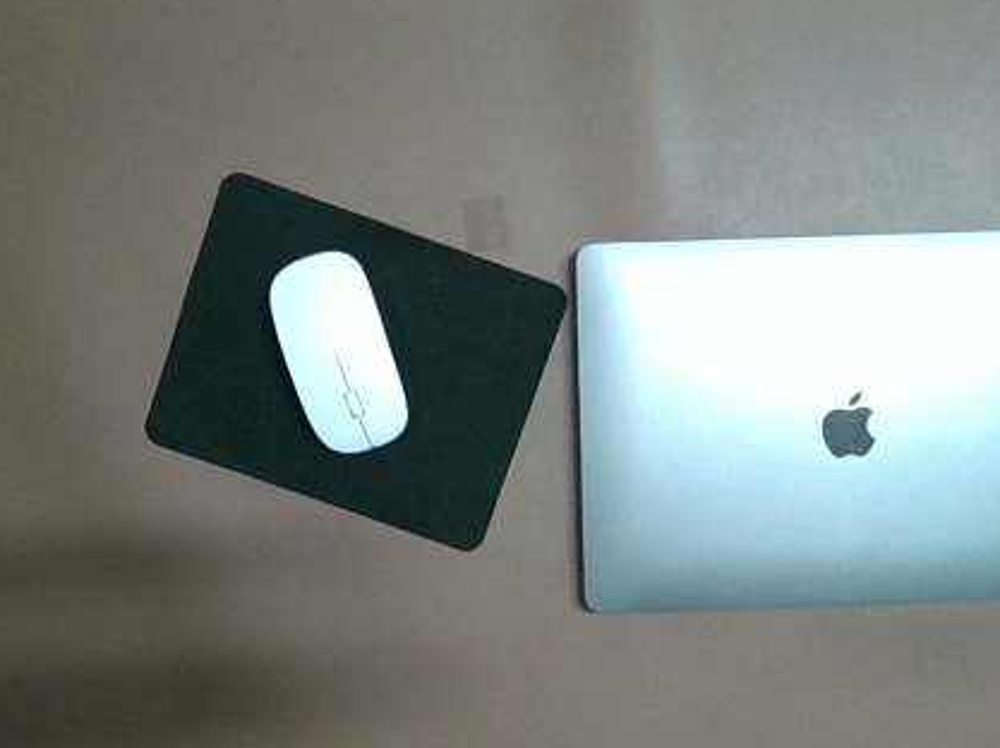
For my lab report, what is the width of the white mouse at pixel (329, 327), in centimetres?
5.8 cm
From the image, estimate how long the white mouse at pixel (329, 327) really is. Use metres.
Somewhere around 0.112 m.
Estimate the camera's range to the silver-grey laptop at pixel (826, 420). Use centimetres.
It's 52.7 cm away.
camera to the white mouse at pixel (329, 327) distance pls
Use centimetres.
About 50.7 cm from the camera.
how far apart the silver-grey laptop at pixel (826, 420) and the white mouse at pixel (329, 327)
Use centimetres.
They're about 28.4 cm apart.
